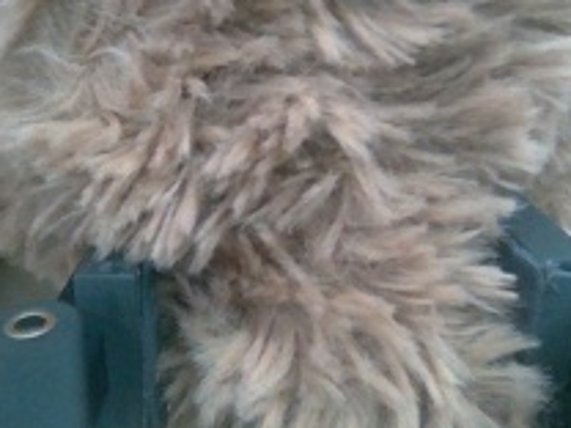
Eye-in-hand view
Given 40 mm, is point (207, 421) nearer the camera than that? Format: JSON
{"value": false}
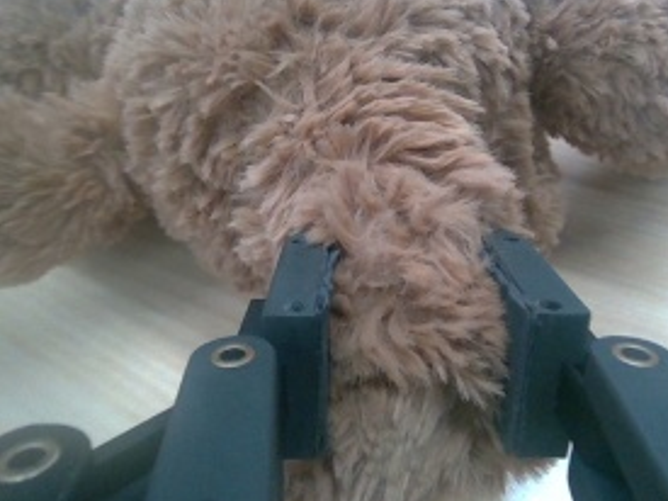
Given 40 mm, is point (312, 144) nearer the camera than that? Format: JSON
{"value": false}
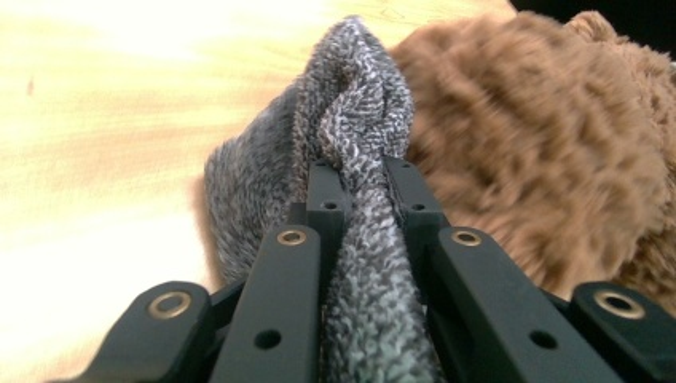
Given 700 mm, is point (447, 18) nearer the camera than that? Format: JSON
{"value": true}
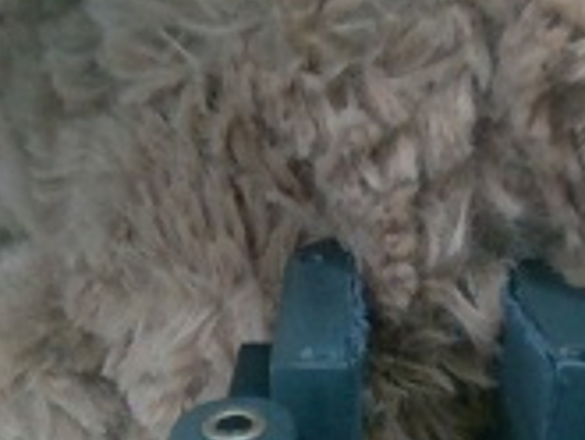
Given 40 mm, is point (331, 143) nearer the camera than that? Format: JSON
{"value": false}
